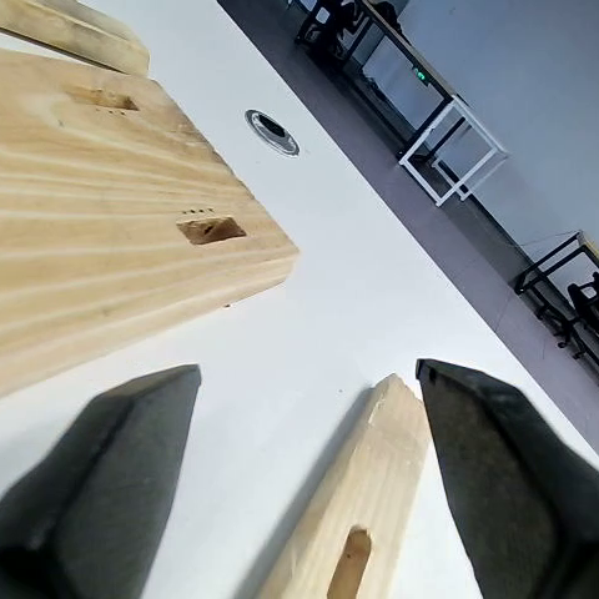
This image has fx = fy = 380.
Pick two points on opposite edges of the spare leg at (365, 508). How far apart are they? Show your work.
True size ~ 4.0 cm
Endpoints: (319, 483), (405, 531)
Apparent size = sqrt((405 - 319)**2 + (531 - 483)**2) = 98 px
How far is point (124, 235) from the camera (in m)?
0.148
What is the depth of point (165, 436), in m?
0.082
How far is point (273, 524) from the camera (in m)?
0.144
